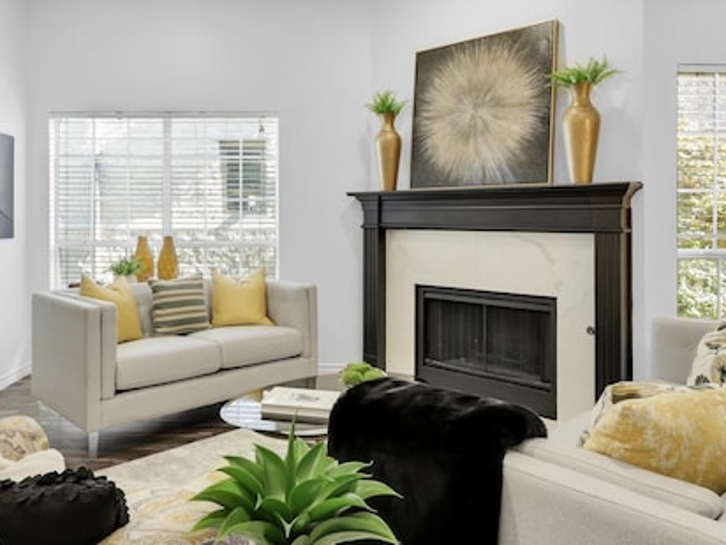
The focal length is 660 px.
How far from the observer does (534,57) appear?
13.3ft

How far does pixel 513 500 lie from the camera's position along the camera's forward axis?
4.60 ft

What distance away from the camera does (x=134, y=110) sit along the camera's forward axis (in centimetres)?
481

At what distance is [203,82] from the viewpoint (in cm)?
484

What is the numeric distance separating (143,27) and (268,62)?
993mm

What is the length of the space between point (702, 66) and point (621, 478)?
321cm

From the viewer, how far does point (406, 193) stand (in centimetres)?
454

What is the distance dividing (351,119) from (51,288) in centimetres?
264

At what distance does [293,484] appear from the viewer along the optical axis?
3.71ft

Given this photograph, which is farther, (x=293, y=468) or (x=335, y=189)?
(x=335, y=189)

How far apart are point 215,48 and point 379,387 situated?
389 centimetres

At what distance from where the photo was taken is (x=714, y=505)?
1272 millimetres

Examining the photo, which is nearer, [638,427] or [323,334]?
[638,427]

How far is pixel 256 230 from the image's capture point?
5032 mm

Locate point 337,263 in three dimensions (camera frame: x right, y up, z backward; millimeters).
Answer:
(-204, 72, -5033)

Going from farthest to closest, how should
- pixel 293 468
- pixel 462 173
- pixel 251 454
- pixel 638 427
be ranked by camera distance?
pixel 462 173 → pixel 251 454 → pixel 638 427 → pixel 293 468

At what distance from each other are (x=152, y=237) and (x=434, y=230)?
7.02 feet

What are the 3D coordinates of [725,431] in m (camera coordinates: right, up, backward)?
(0.73, -0.32, -1.46)

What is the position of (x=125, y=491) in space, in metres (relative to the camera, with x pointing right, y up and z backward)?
(-0.58, -0.53, -1.59)

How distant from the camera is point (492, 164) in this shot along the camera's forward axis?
4.27 metres

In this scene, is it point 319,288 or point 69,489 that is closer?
point 69,489

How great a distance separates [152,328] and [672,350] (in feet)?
9.13

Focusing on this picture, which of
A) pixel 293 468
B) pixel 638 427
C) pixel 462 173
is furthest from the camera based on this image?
pixel 462 173
